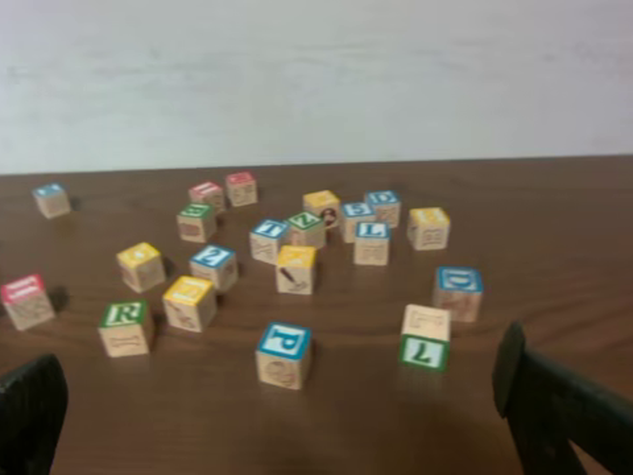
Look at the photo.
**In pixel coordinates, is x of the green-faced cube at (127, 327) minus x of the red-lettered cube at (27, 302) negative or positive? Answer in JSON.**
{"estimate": "positive"}

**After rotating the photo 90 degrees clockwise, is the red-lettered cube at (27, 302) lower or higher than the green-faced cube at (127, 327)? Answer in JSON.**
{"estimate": "higher"}

